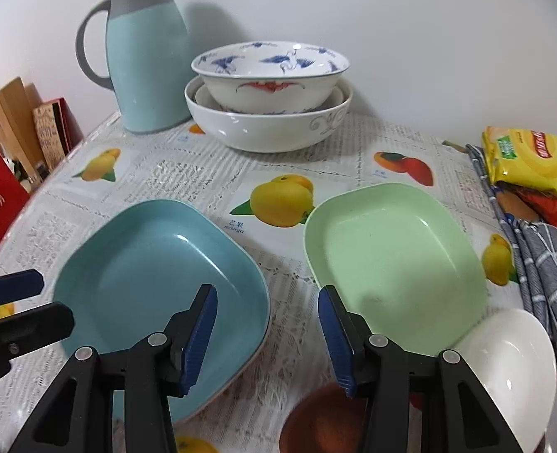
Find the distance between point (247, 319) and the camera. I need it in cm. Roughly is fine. 16 cm
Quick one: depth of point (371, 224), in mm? 219 mm
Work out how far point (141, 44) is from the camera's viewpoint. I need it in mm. 220 mm
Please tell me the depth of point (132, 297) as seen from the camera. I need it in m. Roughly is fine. 0.16 m
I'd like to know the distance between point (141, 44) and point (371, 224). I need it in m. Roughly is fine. 0.33 m
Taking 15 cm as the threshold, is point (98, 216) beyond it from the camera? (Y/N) Y
